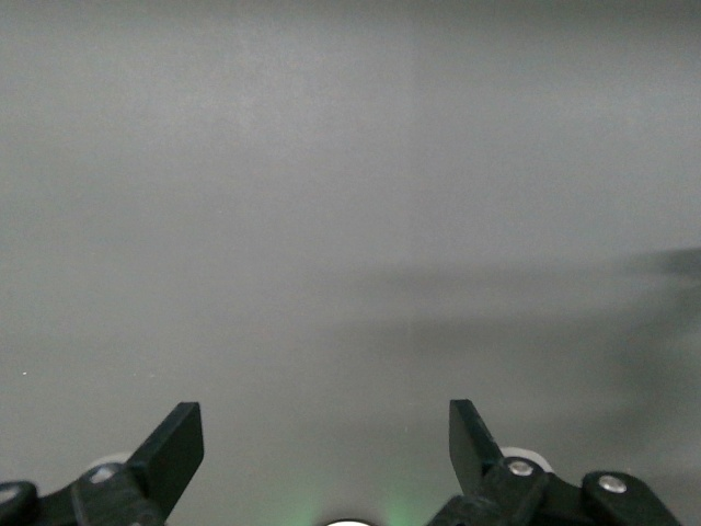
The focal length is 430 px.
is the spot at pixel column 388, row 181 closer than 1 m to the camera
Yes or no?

Yes.

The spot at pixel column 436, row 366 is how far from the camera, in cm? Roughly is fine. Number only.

62

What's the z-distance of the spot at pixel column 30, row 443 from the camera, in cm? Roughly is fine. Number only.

65

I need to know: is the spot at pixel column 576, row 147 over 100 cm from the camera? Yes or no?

No.

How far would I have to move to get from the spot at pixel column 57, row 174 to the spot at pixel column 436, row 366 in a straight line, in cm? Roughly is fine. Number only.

58

